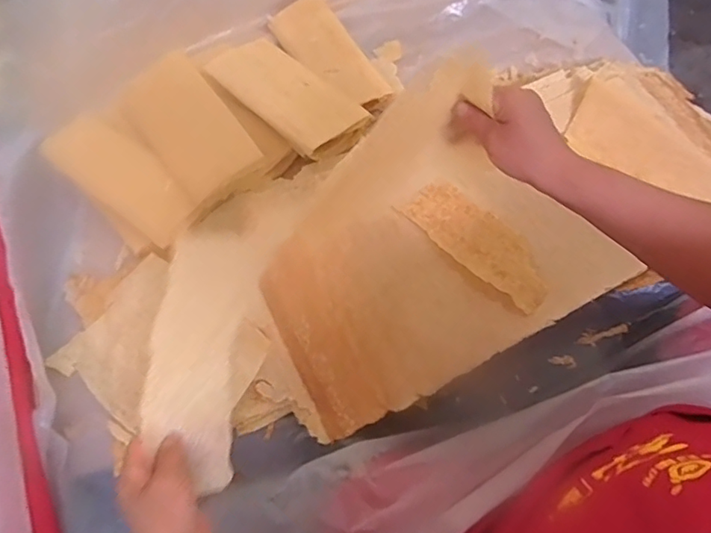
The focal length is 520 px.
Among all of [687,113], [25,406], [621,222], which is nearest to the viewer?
[621,222]

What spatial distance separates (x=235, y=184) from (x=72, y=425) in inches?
14.74

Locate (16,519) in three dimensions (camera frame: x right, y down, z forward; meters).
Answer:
(-0.324, 0.244, 0.527)

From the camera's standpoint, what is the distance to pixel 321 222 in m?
0.688

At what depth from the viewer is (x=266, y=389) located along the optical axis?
634 millimetres

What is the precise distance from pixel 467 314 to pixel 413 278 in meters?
0.077

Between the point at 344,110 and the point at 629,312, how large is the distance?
0.471 meters

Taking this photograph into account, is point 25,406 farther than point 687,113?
No

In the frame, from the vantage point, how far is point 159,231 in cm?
75.6

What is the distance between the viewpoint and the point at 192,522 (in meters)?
0.463

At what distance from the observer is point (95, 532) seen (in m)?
0.635

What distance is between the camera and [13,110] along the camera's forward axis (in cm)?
85.9

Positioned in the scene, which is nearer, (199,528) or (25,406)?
(199,528)

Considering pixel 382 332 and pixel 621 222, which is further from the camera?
pixel 382 332

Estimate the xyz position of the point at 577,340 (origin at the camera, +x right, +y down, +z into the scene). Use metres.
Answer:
(0.281, 0.094, 0.646)

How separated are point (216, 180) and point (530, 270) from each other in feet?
1.442

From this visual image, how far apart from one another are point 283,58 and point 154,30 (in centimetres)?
22.5

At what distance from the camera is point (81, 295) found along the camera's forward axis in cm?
76.6

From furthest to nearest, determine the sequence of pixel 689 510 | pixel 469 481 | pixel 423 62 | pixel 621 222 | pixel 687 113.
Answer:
pixel 423 62
pixel 687 113
pixel 469 481
pixel 621 222
pixel 689 510

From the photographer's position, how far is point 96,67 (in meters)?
0.875

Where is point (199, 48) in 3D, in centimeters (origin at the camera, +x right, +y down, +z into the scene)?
(-25.6, -35.9, 88.2)

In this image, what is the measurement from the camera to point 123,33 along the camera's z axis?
0.873m

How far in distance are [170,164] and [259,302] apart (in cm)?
26.1
